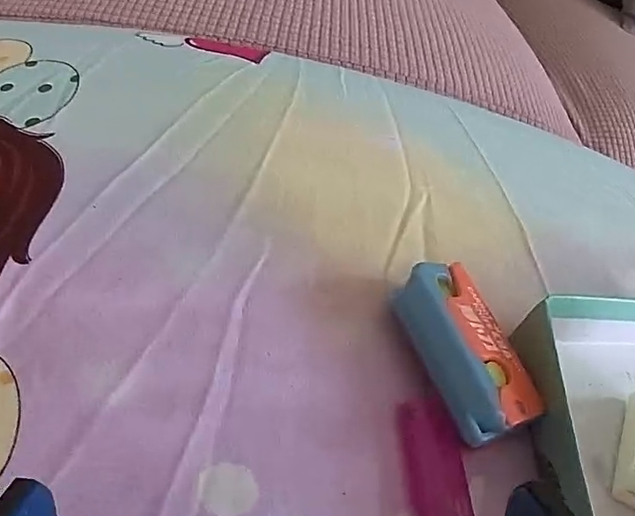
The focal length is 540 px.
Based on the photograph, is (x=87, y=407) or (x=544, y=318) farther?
(x=544, y=318)

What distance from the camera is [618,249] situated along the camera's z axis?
277mm

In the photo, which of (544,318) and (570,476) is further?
(544,318)

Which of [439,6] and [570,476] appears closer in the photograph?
[570,476]

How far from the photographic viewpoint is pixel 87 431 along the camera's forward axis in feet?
0.493

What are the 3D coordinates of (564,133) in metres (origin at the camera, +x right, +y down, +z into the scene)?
(0.211, -0.111, 0.422)

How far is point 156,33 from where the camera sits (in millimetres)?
315

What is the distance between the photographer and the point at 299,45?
1.187ft

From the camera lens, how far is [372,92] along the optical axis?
1.020ft

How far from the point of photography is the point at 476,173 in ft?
0.922

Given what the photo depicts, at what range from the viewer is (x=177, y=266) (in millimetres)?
197

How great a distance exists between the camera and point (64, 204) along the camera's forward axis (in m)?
0.201

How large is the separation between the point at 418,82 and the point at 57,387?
1.065 feet

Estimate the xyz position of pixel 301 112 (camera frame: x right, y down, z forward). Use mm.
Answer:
(-7, -76, 276)

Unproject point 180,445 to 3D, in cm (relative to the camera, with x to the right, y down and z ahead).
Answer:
(-4.2, 5.7, 15.6)

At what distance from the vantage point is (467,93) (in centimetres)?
38.9

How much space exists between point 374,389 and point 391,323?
3.0 cm

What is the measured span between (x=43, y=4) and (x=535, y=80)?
0.411 metres

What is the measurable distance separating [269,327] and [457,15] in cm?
40.1

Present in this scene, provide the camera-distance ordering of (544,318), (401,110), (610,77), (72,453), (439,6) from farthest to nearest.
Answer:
(610,77)
(439,6)
(401,110)
(544,318)
(72,453)

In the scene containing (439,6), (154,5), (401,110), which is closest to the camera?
(401,110)

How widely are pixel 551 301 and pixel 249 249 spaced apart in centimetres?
11.9

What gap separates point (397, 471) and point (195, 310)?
0.090m
